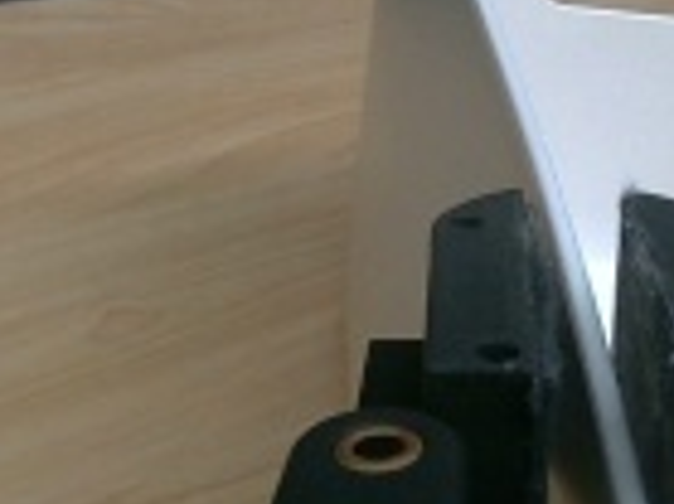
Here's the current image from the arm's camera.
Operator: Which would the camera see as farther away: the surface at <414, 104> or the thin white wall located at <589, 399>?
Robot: Probably the surface at <414, 104>.
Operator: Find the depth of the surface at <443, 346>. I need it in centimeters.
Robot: Close to 8 cm.
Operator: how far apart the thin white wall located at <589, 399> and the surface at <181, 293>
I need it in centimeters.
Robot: About 23 cm, straight-line.
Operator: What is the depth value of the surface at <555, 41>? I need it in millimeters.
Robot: The depth is 290 mm.
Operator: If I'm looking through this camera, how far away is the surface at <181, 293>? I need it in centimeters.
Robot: Close to 31 cm.
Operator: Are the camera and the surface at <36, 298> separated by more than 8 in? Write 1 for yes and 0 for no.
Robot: 1
